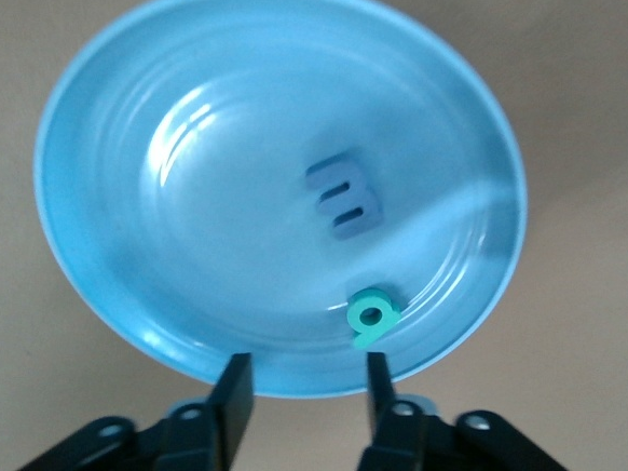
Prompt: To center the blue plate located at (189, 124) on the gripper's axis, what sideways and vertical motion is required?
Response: Left by 4.9 centimetres, up by 9.8 centimetres.

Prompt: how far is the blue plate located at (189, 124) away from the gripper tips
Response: 11.0 centimetres.

